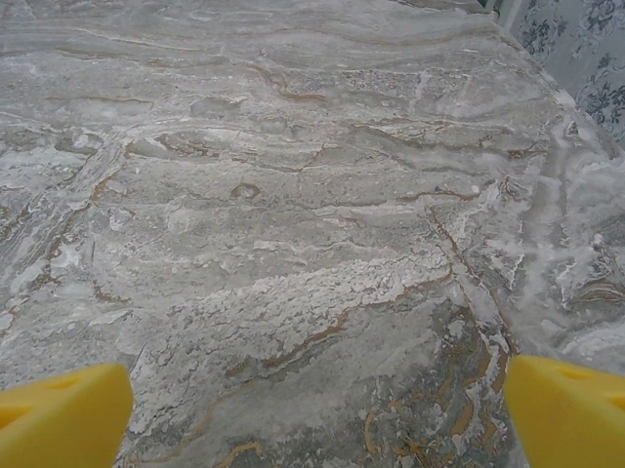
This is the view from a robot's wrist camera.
For this image, determine the depth of the point at (219, 257). 0.175 m
For this image, determine the depth of the point at (537, 411). 0.082 m
For this image, determine the depth of the point at (238, 334). 0.153 m
For this image, determine the depth of the point at (449, 246). 0.184 m
For this image, determine the depth of the point at (218, 423). 0.133 m
